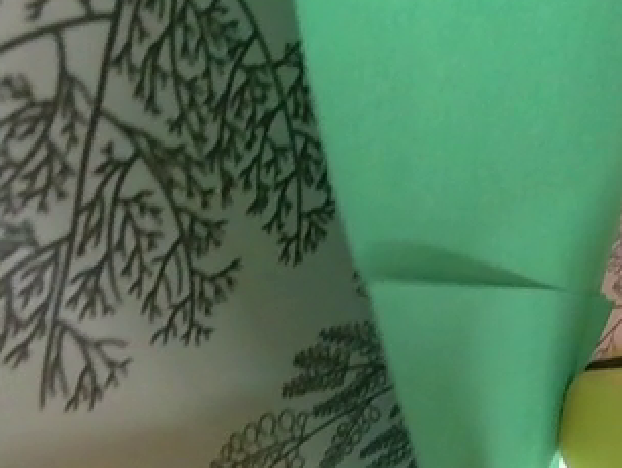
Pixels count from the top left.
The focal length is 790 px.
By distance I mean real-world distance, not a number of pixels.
So how far is point (139,277) from point (586,117)?
Roughly 6.6 cm.
How far does point (122,173) lie from the point of view of this shot?
Roughly 7.2 cm.
In terms of depth, which comes first from the camera: point (560,76) or point (147,194)?
Point (147,194).
How far is point (560,76) to point (147,194)?
Roughly 5.7 cm.
How much is the distance from point (80,302) to point (320,401)?
Roughly 3.3 cm.
distance camera point (586,117)
Roughly 10.7 cm.
I'd like the distance from the camera to point (320,401).
Roughly 9.2 cm.
Give me the range from the camera to point (80,302).
Roughly 7.1 cm.
